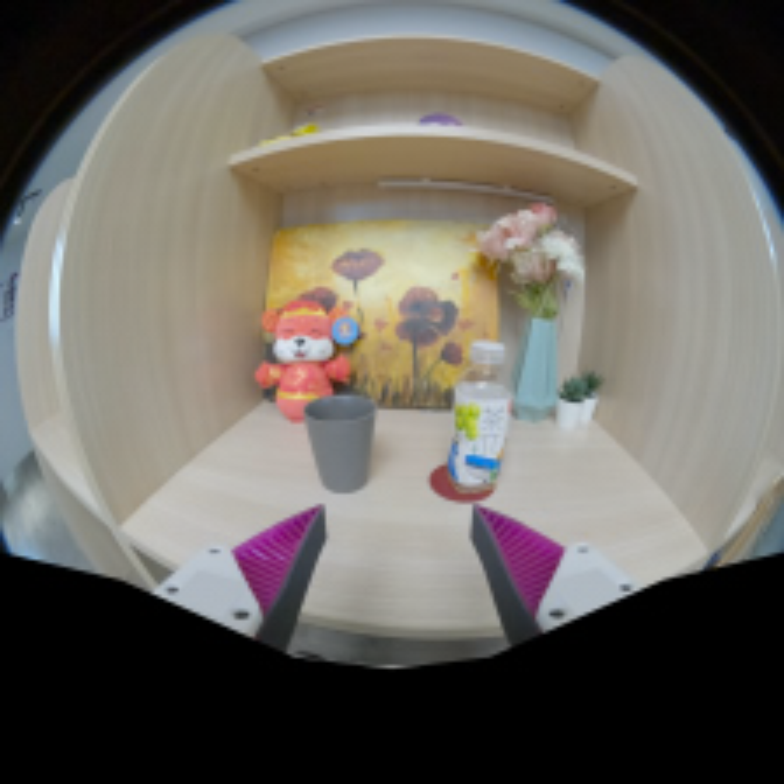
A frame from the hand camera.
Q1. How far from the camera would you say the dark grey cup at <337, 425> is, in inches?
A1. About 12.5 in

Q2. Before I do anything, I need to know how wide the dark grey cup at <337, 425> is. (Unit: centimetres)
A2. About 6.3 cm

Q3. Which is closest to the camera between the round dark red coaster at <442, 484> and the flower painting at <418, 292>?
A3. The round dark red coaster

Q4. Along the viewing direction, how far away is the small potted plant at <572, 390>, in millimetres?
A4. About 519 mm

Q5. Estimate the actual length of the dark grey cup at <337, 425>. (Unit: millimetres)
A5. About 122 mm

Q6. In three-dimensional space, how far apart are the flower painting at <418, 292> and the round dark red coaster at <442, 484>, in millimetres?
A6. About 381 mm

